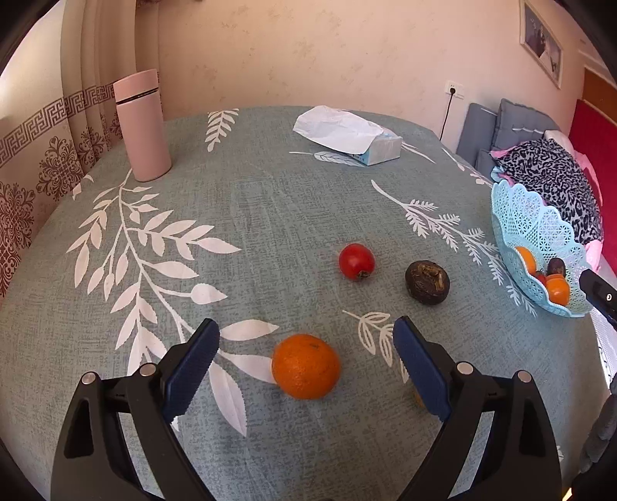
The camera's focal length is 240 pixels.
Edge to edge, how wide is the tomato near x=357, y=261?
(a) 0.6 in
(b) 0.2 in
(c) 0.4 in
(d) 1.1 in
(d)
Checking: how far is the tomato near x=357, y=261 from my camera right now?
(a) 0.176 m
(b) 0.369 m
(a)
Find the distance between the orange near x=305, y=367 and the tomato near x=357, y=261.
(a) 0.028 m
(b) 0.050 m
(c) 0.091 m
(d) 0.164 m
(c)
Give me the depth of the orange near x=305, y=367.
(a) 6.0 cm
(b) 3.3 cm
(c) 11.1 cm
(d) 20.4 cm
(c)
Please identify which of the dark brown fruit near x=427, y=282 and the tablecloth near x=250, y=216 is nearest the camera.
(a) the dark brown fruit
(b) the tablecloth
(a)
